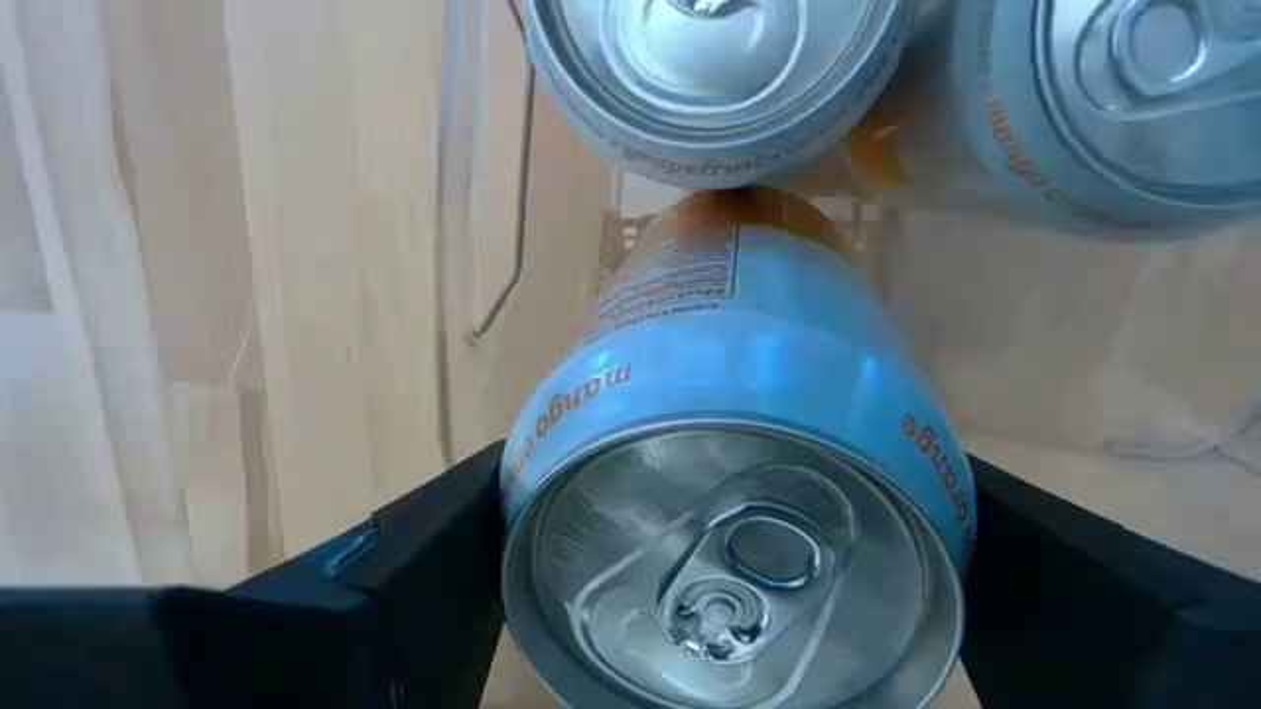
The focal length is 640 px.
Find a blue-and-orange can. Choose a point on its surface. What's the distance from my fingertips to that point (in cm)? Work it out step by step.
Where the fingertips would meet: pixel (695, 473), depth ≈ 11.0 cm
Blue-and-orange can: pixel (739, 491), depth ≈ 7.4 cm
Forward = object depth - fingertip depth = 7.4 - 11.0 = -3.6 cm
Right of the fingertips ≈ 0.2 cm
Down from the fingertips ≈ -0.4 cm
Distance = sqrt(forward^2 + right^2 + down^2) = sqrt((-3.6)^2 + 0.2^2 + (-0.4)^2) = 3.6 cm
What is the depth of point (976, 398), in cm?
22.0
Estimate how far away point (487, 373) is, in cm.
24.3
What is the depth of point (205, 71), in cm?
22.7
